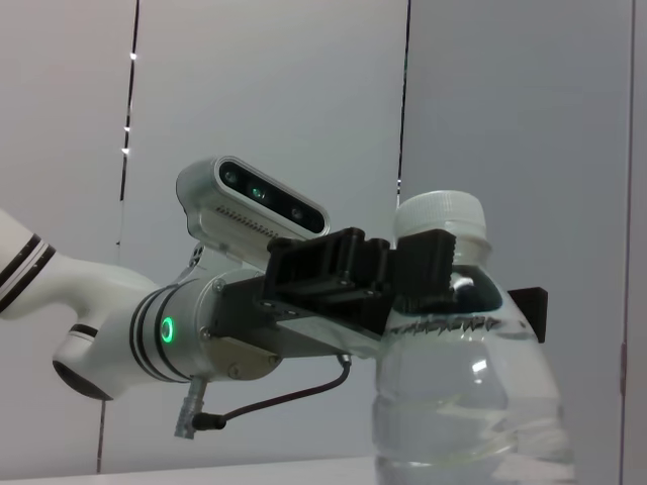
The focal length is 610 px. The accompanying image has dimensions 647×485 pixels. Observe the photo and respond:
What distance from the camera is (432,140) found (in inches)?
34.71

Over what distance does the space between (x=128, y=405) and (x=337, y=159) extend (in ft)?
1.463

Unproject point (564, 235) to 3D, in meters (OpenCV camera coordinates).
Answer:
(0.248, -0.009, 0.654)

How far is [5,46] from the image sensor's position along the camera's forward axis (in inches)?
29.44

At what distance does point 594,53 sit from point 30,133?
2.142ft

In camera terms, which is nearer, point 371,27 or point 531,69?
point 531,69

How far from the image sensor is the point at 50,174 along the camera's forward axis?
30.14 inches

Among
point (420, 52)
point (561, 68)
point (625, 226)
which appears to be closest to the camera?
point (625, 226)

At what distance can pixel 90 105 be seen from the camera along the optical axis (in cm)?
78.7

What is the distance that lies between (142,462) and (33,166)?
0.401 m

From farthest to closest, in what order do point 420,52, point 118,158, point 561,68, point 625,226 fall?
point 420,52 → point 118,158 → point 561,68 → point 625,226

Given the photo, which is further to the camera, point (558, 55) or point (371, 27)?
point (371, 27)

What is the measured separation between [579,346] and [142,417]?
545 millimetres

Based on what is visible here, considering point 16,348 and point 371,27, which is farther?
point 371,27

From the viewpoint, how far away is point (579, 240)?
0.635m

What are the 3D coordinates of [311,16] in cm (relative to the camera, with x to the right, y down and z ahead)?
(-2.7, -33.3, 90.1)

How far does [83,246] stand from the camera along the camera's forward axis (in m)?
0.781

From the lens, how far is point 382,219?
935mm

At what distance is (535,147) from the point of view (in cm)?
70.1

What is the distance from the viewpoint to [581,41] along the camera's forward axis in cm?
65.4

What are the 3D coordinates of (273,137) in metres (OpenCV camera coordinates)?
(-0.081, -0.152, 0.876)

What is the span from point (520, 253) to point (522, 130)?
144 millimetres

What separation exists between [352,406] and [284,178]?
352 millimetres
